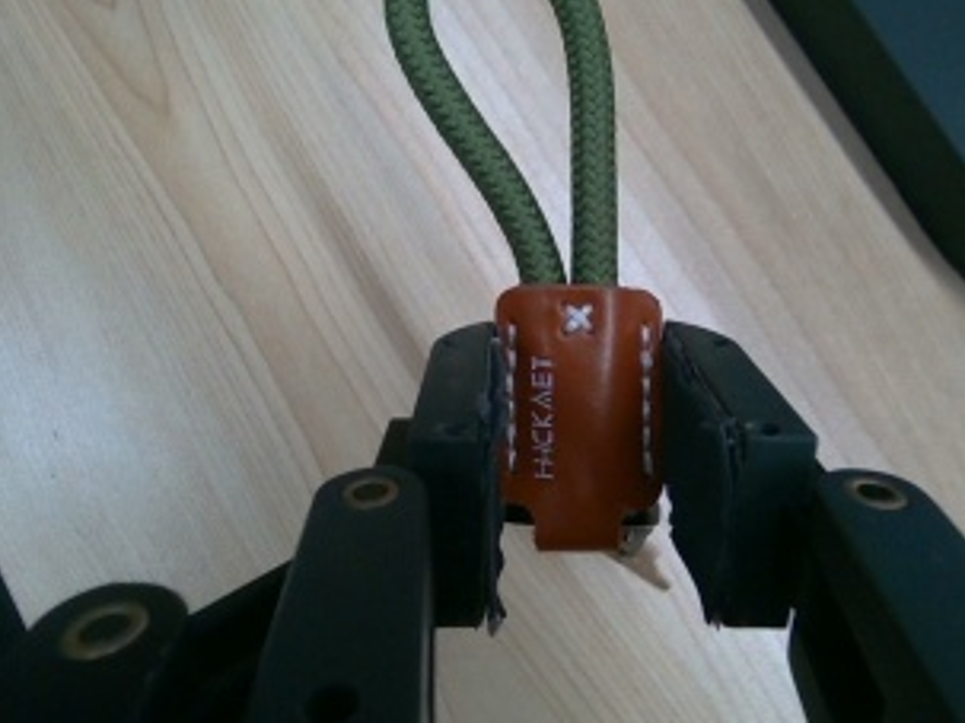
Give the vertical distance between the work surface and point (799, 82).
Approximately 0 millimetres
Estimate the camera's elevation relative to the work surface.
Approximately 203 millimetres
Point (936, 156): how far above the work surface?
Approximately 21 millimetres
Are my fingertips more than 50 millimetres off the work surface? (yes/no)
Yes
